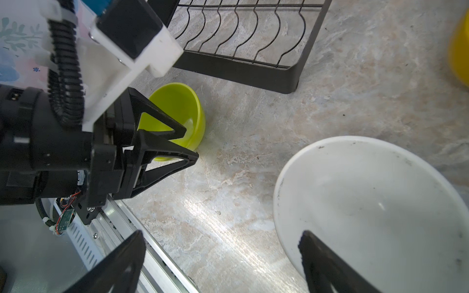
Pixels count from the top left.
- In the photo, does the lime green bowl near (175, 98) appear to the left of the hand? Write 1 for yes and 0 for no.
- 1
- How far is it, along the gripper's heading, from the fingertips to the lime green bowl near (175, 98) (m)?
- Still 0.216 metres.
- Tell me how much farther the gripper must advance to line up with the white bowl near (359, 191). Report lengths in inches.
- 3.4 inches from the fingertips.
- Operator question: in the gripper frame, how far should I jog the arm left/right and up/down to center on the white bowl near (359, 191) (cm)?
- Aligning the claw with the white bowl near (359, 191) in gripper coordinates takes 15.5 centimetres right and 4.1 centimetres down.
